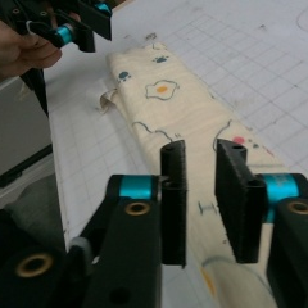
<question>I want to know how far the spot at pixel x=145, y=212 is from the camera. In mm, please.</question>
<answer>Somewhere near 66 millimetres.</answer>
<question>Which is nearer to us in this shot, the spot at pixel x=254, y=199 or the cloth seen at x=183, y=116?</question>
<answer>The spot at pixel x=254, y=199 is the nearer one.</answer>
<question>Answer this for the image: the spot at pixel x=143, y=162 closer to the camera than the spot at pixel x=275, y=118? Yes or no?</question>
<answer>no</answer>
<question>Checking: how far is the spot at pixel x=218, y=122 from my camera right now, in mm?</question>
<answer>It's roughly 199 millimetres from the lens.</answer>
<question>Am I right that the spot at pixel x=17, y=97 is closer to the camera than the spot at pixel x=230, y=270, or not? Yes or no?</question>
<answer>no</answer>
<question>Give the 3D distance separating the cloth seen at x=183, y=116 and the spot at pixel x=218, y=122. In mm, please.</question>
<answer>31 millimetres</answer>
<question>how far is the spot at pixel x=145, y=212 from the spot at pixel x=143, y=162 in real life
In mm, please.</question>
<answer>About 168 millimetres, straight-line.</answer>
